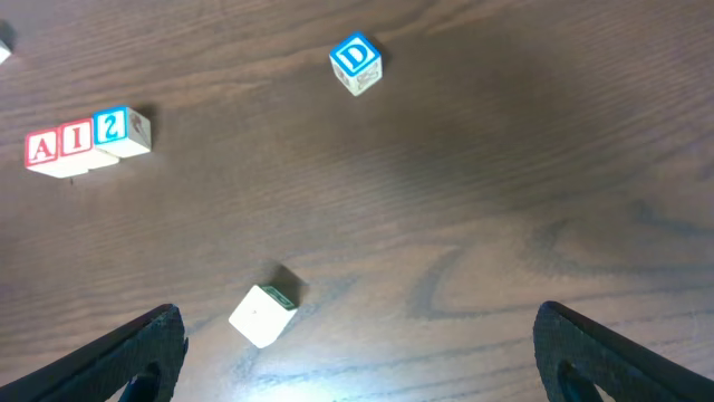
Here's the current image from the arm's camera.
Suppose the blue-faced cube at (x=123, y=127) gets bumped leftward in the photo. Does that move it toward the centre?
no
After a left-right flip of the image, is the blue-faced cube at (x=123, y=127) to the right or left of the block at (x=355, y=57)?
right
